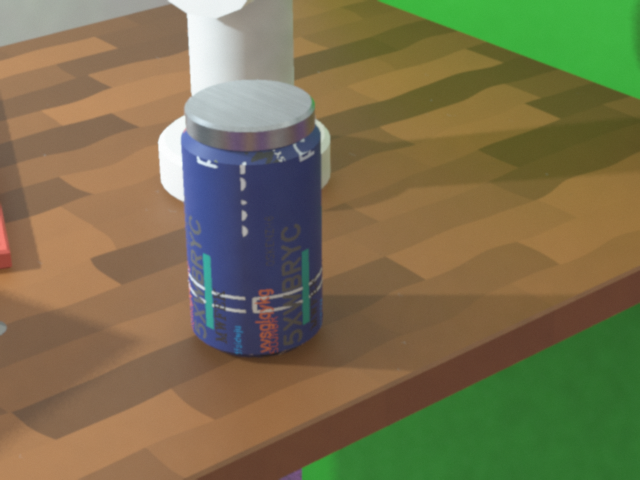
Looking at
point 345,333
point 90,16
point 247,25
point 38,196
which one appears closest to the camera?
point 345,333

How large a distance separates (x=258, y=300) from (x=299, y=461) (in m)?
0.10

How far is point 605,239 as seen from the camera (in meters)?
0.98

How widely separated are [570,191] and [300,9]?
0.45m

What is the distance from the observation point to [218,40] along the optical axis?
990 mm

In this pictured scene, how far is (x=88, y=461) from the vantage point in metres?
0.77

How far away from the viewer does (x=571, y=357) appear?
4.469ft

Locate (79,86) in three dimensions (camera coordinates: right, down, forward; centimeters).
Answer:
(-20.3, -13.0, 123.6)

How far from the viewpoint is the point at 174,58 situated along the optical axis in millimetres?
1293

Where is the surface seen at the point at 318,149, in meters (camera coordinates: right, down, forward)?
(-0.001, -0.051, 0.820)

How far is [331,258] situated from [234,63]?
0.15 m

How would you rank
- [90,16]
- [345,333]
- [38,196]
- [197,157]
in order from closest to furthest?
1. [197,157]
2. [345,333]
3. [38,196]
4. [90,16]

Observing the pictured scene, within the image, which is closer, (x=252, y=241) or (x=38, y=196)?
(x=252, y=241)

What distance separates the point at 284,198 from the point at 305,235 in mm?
31

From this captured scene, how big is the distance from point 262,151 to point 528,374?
27.14 inches

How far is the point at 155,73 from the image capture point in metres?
1.26

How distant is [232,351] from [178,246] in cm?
15.0

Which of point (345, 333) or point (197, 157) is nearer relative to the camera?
point (197, 157)

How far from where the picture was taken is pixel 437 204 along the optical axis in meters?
1.03

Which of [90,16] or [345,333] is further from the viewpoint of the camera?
[90,16]

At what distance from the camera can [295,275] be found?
83.5cm

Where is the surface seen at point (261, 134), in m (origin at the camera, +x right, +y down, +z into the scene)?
(-0.032, -0.057, 0.789)

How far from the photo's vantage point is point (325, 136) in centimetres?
105.5
